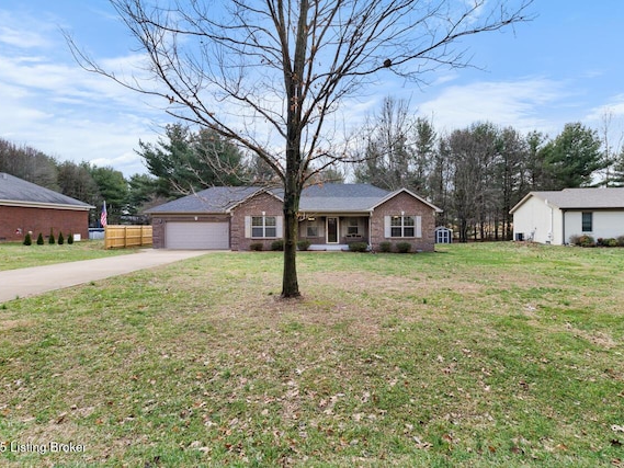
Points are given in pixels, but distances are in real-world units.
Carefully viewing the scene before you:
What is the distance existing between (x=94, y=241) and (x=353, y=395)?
2912 centimetres

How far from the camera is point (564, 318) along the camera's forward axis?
5913 millimetres

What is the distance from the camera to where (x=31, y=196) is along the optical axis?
24.2 meters

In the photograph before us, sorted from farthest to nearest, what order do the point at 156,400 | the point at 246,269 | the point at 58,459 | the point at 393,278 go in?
the point at 246,269 > the point at 393,278 > the point at 156,400 > the point at 58,459

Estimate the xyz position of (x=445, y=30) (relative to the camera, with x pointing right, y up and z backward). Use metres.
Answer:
(2.09, 3.17, -5.38)

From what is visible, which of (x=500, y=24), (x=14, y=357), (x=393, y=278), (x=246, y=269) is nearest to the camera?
(x=14, y=357)

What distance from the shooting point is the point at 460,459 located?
8.46 feet

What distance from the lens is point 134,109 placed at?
692cm

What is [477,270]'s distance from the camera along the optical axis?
11513mm

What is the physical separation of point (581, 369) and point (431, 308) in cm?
263

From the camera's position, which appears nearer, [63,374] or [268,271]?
[63,374]

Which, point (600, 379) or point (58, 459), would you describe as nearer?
point (58, 459)

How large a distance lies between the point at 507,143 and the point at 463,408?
33.8m

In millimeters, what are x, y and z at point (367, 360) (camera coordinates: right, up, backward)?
(681, -1530, -4209)

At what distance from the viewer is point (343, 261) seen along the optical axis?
14084mm

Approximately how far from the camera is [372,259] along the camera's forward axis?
15.3 m

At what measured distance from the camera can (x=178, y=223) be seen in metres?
21.2

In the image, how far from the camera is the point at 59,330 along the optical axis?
5058mm

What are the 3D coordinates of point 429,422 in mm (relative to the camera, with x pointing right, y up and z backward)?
(1032, -1657, -3039)

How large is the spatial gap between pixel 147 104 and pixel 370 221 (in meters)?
15.0

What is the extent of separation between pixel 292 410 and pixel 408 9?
5954mm

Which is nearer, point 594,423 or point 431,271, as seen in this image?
point 594,423

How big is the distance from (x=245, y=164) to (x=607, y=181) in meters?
37.9
